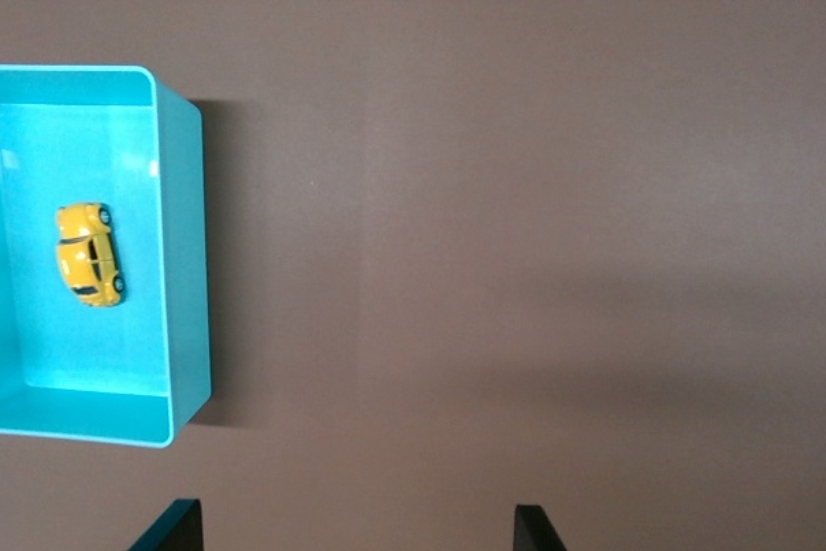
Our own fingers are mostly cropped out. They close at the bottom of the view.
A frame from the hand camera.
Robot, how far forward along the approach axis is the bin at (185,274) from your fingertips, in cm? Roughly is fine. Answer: 34 centimetres forward.
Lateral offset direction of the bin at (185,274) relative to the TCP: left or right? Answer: Left, no doubt.
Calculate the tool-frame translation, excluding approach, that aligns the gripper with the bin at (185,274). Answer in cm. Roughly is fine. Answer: It's 18 centimetres left and 9 centimetres up.
